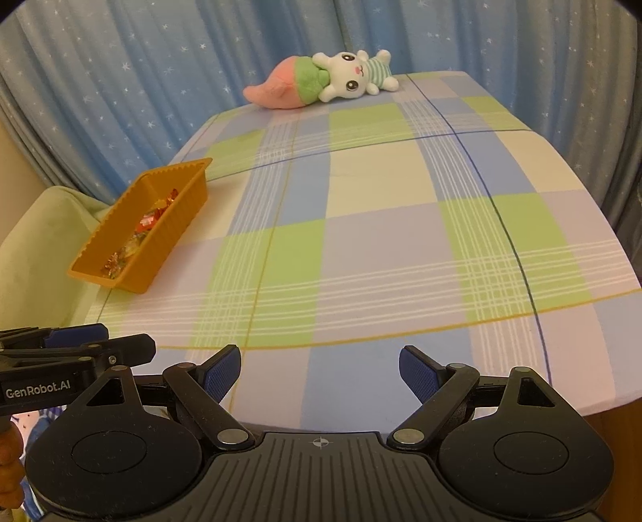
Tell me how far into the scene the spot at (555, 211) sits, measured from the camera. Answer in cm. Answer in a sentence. The camera is separated from the spot at (555, 211) by 28.9 cm.
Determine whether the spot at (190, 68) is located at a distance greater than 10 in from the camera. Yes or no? yes
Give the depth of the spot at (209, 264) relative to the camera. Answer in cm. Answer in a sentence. The distance between the lens and the spot at (209, 264) is 39.1 cm.
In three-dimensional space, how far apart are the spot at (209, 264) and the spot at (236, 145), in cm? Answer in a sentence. The spot at (236, 145) lies at a distance from the spot at (209, 264) of about 35.3 cm.
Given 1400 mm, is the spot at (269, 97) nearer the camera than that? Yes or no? yes
